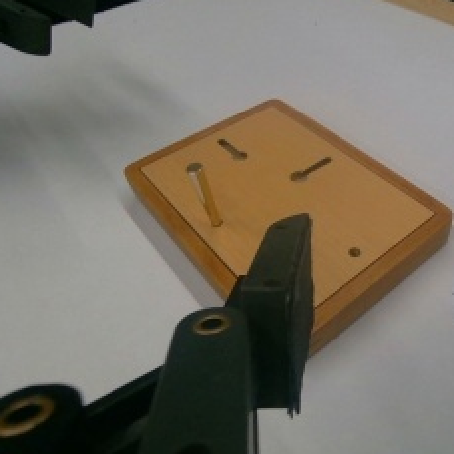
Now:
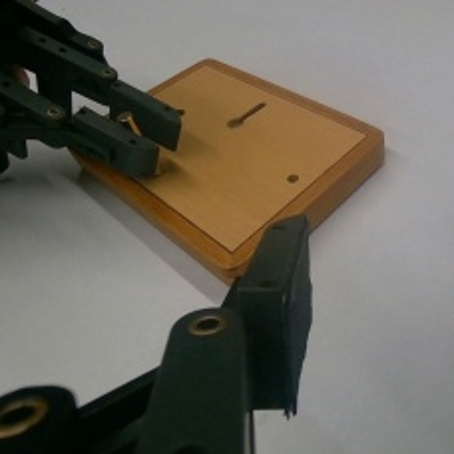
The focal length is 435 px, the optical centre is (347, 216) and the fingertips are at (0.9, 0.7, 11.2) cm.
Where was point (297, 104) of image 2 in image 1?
[364, 165]
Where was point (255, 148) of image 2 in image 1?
[318, 209]
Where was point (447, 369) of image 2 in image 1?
out of view
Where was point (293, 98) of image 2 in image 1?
[360, 158]
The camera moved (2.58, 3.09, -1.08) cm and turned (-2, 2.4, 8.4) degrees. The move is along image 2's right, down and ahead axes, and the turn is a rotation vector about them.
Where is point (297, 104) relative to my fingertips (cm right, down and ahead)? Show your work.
Same point in image 1: (364, 165)
Lens distortion: small
Without the rotation = (364, 165) rotated by (2, -2.4, -8.4) degrees = (337, 149)
Parallax in y = 149 - 104 = 45 px
Pixels from centre = 149 - 216 = -67 px
Depth = (focal length × move down - pixels from centre × move ahead) / parallax = (435 × 3.09 - (-67) × (-1.08)) / 45 = (1344.15 - 72.36) / 45 = 1271.79 / 45 = 28.3 cm
Right of the camera = (x - centre x) × depth / focal length = (297 - 347) × 28.3 / 435 = -3.3 cm
Down from the camera = (y - centre y) × depth / focal length = (104 - 216) × 28.3 / 435 = -7.3 cm
From the fingertips = (right, down, depth) - fingertips = (-3.3, -7.3, 28.3) - (0.9, 0.7, 11.2) = (-4.2, -8.0, 17.1) cm
Is that point where the fingertips would close? no
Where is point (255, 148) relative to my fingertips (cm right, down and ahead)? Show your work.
Same point in image 1: (318, 209)
Lens distortion: small
Without the rotation = (318, 209) rotated by (2, -2.4, -8.4) degrees = (298, 199)
Parallax in y = 199 - 148 = 51 px
Pixels from centre = 199 - 216 = -17 px
Depth = (focal length × move down - pixels from centre × move ahead) / parallax = (435 × 3.09 - (-17) × (-1.08)) / 51 = (1344.15 - 18.36) / 51 = 1325.79 / 51 = 26.0 cm
Right of the camera = (x - centre x) × depth / focal length = (255 - 347) × 26.0 / 435 = -5.5 cm
Down from the camera = (y - centre y) × depth / focal length = (148 - 216) × 26.0 / 435 = -4.1 cm
From the fingertips = (right, down, depth) - fingertips = (-5.5, -4.1, 26.0) - (0.9, 0.7, 11.2) = (-6.4, -4.8, 14.8) cm
Is that point where the fingertips would close? no
